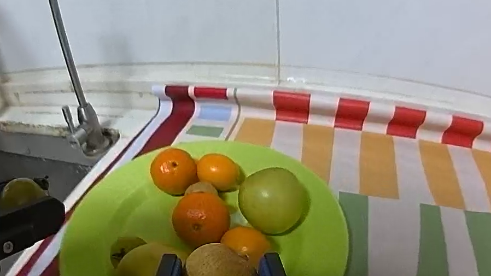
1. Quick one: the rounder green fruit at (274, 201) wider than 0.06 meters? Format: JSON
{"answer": false}
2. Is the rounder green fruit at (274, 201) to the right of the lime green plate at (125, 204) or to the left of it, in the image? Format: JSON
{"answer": "right"}
